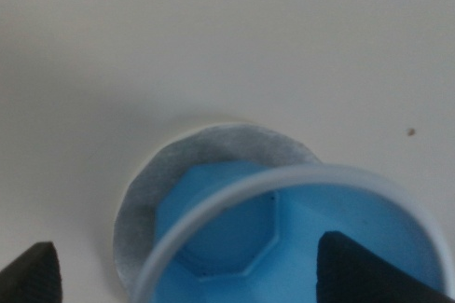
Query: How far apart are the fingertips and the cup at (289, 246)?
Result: The cup at (289, 246) sits 5.6 cm from the gripper's fingertips.
